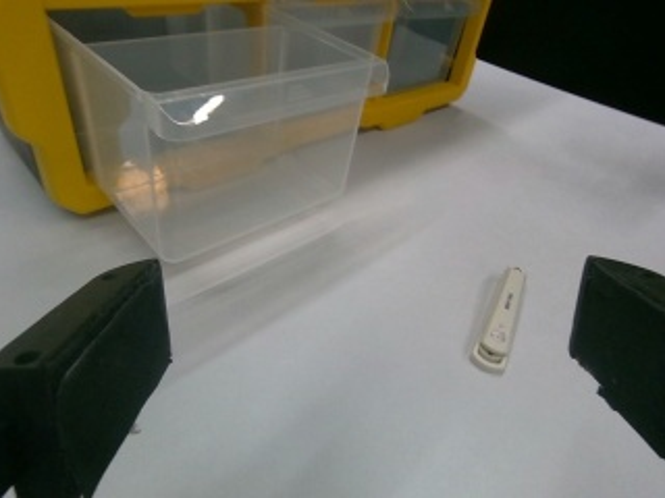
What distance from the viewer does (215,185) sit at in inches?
7.71

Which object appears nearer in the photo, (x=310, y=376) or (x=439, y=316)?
(x=310, y=376)

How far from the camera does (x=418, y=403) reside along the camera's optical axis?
0.194m

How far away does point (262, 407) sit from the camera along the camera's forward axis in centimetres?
18.1

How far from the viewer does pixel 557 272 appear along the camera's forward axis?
27.9cm

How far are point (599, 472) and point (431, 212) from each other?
17.7 centimetres

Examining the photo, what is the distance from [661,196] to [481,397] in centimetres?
29.8

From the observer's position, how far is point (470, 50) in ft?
1.424

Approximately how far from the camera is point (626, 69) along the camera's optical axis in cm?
71.1

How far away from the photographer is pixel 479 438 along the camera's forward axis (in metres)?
0.186

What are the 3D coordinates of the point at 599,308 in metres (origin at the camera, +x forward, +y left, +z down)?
(0.086, -0.050, 0.011)

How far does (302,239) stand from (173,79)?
4.48 inches

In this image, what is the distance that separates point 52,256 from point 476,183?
28.9 cm

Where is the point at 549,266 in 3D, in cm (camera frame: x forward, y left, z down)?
(28.3, -13.5, 1.1)

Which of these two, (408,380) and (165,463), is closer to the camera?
(165,463)

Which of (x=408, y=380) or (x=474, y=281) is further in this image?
(x=474, y=281)

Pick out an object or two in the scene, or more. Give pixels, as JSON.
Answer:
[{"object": "clear drawer", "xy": [227, 135]}]

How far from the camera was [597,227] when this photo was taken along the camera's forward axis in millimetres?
330
